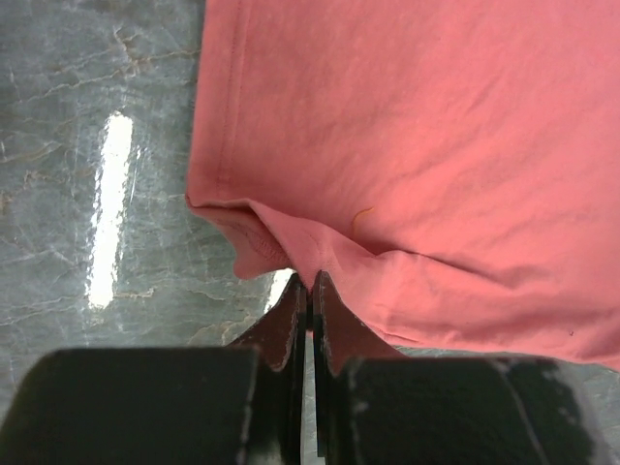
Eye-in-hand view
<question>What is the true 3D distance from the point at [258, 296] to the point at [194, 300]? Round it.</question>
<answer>Approximately 4 cm</answer>
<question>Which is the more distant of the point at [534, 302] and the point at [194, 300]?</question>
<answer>The point at [534, 302]</answer>
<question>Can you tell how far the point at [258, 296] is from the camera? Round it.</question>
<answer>Approximately 23 cm</answer>
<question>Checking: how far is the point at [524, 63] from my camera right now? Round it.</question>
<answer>Approximately 25 cm</answer>
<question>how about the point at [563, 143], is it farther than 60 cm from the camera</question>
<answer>No</answer>
